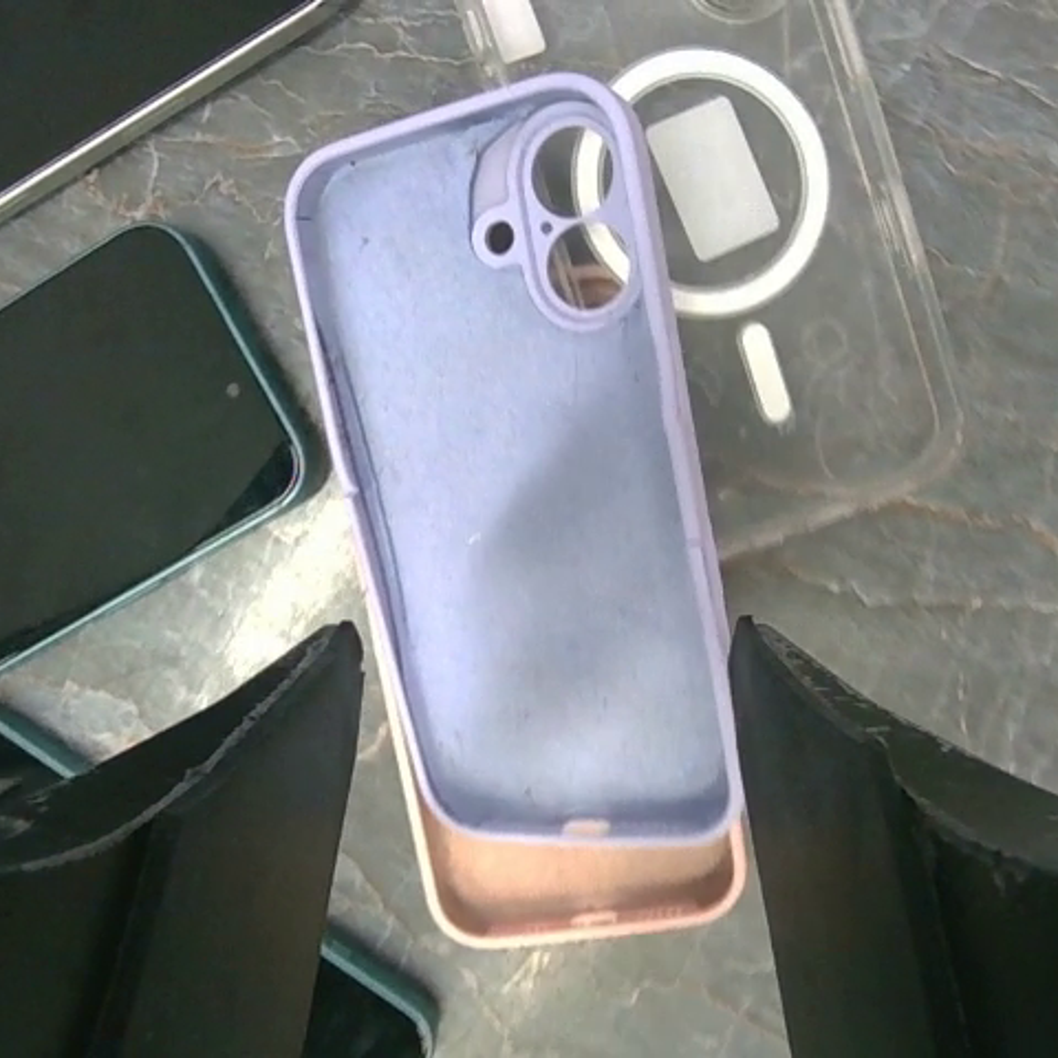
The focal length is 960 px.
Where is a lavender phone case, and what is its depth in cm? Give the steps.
Location: (505, 413)
Edge pixels: (452, 107), (577, 842)
Size in pixels = √((577 - 452)² + (842 - 107)²) = 746 px
True size ≈ 15.3 cm
Distance = focal length · true size / size in pixels = 960 · 15.3 / 746 = 19.7 cm
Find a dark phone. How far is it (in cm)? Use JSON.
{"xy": [84, 441], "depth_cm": 21.7}
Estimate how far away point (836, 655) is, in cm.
22.3
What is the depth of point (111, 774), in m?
0.09
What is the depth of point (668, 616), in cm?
19.2
